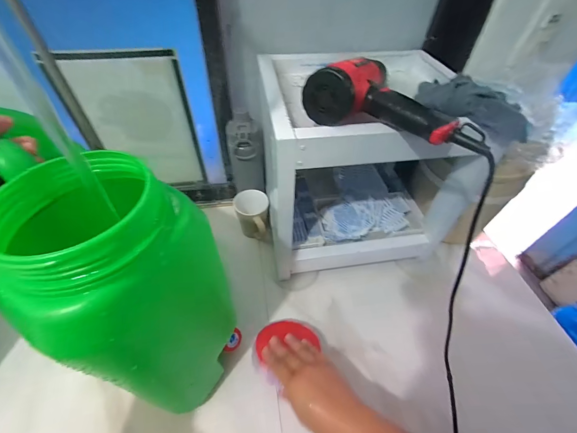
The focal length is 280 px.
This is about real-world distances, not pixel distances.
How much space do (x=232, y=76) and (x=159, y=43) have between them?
140mm

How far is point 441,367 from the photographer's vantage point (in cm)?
47.5

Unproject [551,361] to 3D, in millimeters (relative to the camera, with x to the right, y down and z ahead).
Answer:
(549, 303, 581)

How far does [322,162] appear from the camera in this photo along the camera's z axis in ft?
1.278

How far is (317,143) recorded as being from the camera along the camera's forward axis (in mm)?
369

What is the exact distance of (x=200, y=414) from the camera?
17.89 inches

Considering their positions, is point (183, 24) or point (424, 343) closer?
point (183, 24)

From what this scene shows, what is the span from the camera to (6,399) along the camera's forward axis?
0.468 metres

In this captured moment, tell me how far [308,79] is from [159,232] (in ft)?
0.893

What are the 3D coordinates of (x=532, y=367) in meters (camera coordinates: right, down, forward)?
(0.552, 0.343, 0.630)

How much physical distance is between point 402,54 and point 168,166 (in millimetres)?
578

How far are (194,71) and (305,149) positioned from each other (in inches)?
12.26

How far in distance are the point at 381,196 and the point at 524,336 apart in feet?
1.441

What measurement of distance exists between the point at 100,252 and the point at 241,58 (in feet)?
1.682

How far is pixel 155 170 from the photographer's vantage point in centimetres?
66.0

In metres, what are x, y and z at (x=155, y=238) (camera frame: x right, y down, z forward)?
(-0.099, 0.017, 0.208)

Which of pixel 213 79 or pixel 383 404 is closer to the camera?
pixel 383 404

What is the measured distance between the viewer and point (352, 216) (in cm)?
61.7

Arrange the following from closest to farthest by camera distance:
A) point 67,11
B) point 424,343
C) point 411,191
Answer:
point 67,11 < point 424,343 < point 411,191

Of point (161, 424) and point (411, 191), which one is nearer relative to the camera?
point (161, 424)

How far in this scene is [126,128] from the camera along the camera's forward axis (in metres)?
0.581

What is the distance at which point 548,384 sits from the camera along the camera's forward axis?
610 millimetres

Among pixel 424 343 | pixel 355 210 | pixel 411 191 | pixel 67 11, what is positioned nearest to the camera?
pixel 67 11
